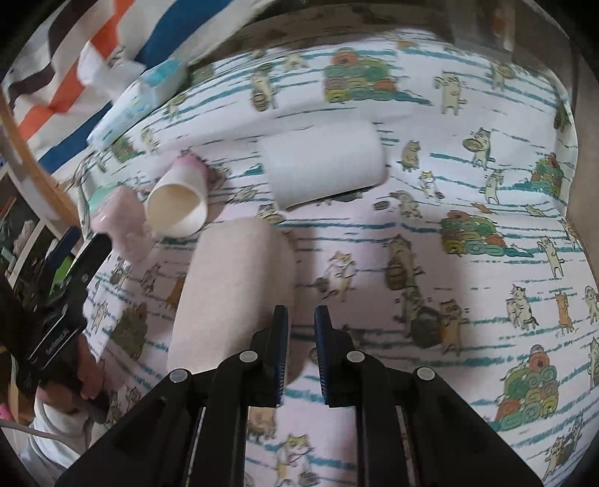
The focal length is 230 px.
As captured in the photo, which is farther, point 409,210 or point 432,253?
point 409,210

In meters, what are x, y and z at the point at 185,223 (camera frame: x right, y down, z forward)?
(-0.153, -0.039, 0.281)

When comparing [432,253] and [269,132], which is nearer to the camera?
[432,253]

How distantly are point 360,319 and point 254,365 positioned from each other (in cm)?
10.3

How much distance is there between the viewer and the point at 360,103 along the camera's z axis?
0.19 meters

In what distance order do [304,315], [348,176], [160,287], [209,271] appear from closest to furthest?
[209,271]
[304,315]
[348,176]
[160,287]

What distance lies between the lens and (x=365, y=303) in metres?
0.16

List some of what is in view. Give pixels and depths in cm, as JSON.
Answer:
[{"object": "beige paper sheet", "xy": [232, 292], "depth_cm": 13.2}, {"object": "white cup", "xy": [177, 205], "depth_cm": 29.1}, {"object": "table", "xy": [487, 262], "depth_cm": 15.3}]

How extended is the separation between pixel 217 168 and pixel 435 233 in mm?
304

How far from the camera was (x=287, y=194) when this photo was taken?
20.6 centimetres

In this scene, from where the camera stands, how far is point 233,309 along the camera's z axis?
4.94 inches

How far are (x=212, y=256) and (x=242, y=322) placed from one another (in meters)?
0.06

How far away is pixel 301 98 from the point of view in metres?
0.20

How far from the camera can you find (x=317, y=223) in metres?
0.23

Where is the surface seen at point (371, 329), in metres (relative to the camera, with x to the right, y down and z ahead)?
(0.050, 0.054, 0.150)

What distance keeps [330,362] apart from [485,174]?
28.8 centimetres

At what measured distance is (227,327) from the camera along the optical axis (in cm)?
11.9

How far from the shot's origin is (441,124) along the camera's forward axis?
0.619ft
